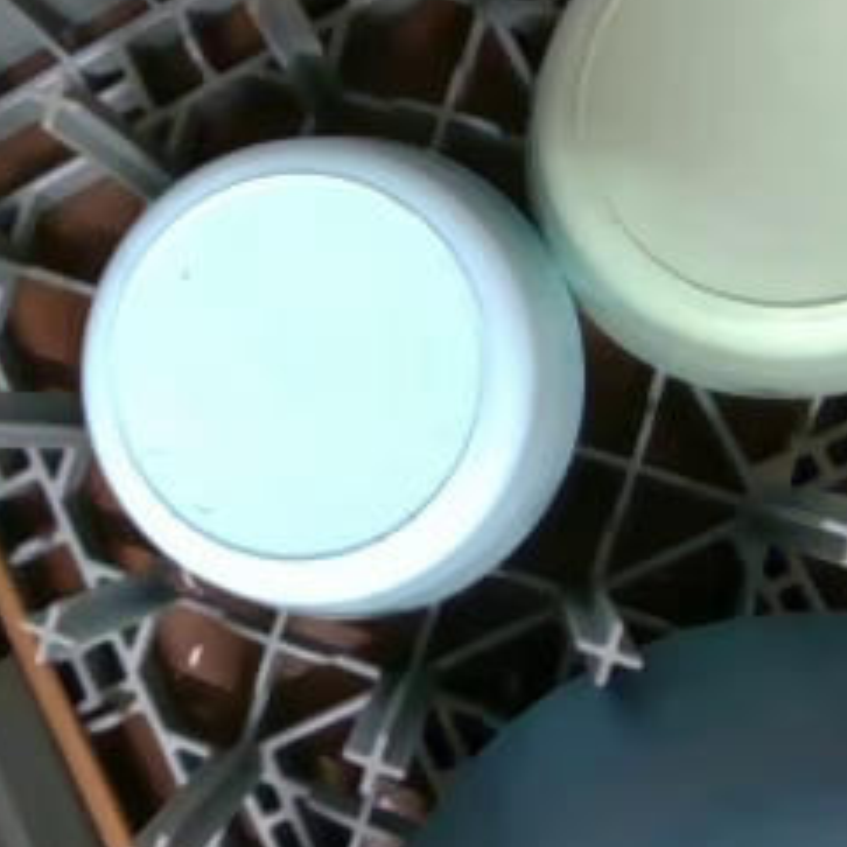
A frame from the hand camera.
[request] Left or right: which way does the mint bowl at (806,99) travel to reach the pale blue bowl at (316,379) in this shot?
[A] left
[B] right
[reply] A
[request] Is the pale blue bowl at (316,379) thinner than 6 centimetres across?
[A] No
[B] Yes
[reply] A
[request] Should the pale blue bowl at (316,379) go down or up in the frame in order to reach the mint bowl at (806,99)?
[A] up
[B] down
[reply] A
